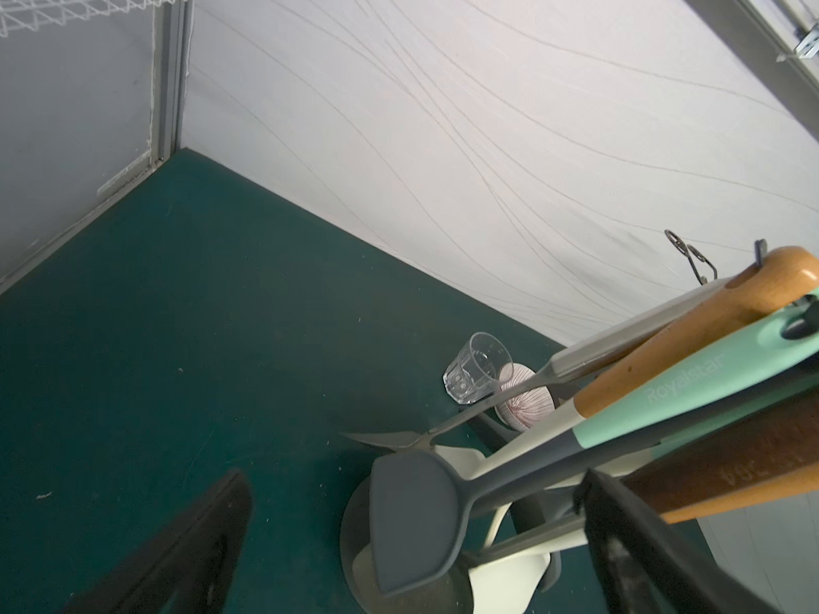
Prompt: Which direction and how far sideways to align the fingertips with the spatula at (746, 354) in millimetres? Roughly is fine.
Response: Probably 144mm right.

Prompt: Which side of the fingers is the brown wooden handle at (753, 457) on, and how far over in millimetres? Roughly is fine.
Response: Best guess: 148mm right.

Prompt: What's the forward offset of the brown wooden handle at (753, 457) from the fingertips along the tool axis in millimetres? Roughly is fine.
Response: The brown wooden handle at (753, 457): 42mm.

